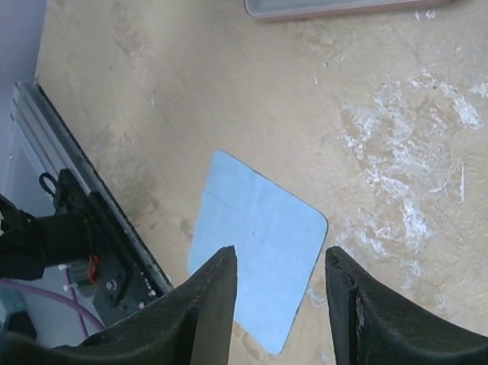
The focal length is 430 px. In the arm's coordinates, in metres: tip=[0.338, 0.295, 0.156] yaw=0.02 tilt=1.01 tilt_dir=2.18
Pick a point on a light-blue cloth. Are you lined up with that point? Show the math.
Light-blue cloth: at (277, 233)
Going straight down, the gripper lands at: (435, 210)
Gap right in the picture ≈ -0.128 m
Gap up in the picture ≈ -0.028 m
Picture right, in the arm's axes = (cos(yaw), sin(yaw)) = (cos(0.02), sin(0.02)) = (1.000, 0.020)
Picture up, in the arm's axes = (-sin(yaw), cos(yaw)) = (-0.020, 1.000)
Move = gap right · picture right + gap up · picture up = -0.128 · (1.000, 0.020) + (-0.028) · (-0.020, 1.000) = (-0.127, -0.031) m
Goal = tip + move = (0.338, 0.295) + (-0.127, -0.031) = (0.211, 0.264) m
Distance to move = √((-0.127)² + (-0.031)²) = 0.131 m
Lined up (within 0.02 m)? 0.131 ≥ 0.02, so no
